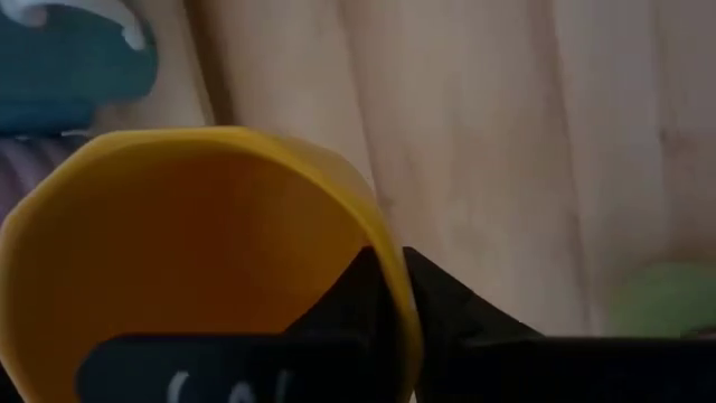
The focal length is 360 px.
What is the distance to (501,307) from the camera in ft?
0.906

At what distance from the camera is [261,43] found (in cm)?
30.5

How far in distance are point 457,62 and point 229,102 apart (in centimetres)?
20.1

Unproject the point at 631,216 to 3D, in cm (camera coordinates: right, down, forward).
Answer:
(17.7, 0.7, 23.5)

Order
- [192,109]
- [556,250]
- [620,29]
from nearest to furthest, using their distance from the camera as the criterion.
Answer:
[620,29] → [556,250] → [192,109]

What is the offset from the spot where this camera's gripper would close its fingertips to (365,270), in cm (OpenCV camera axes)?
(-0.9, -0.3, -2.1)

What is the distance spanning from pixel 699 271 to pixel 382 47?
25.7cm

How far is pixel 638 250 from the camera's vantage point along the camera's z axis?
23.7 cm

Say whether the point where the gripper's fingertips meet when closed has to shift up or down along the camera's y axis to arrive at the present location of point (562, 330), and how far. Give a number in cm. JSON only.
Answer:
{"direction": "down", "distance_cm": 7.3}

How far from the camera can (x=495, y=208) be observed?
0.264 meters

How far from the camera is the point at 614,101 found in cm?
22.6

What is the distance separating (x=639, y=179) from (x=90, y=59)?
14.93 inches

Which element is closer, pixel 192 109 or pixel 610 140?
pixel 610 140

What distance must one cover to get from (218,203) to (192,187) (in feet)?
0.037

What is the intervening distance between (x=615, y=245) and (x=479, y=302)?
226 millimetres

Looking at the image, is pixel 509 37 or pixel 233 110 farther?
pixel 233 110

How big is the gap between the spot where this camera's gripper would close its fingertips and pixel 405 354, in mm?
40

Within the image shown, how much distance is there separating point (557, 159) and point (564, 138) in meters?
0.014

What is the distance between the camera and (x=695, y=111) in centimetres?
21.3

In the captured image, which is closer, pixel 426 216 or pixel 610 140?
pixel 610 140

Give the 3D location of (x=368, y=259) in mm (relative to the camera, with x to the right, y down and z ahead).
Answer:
(2, 14, 95)

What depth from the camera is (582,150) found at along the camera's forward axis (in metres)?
0.237

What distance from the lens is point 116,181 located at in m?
0.082

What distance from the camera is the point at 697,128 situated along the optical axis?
21.4 centimetres

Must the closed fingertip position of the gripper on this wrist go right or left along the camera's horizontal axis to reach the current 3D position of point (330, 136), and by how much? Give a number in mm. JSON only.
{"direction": "left", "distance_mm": 35}

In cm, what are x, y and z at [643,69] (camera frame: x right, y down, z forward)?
(17.2, -8.2, 21.7)

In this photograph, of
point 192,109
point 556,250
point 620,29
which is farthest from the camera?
point 192,109
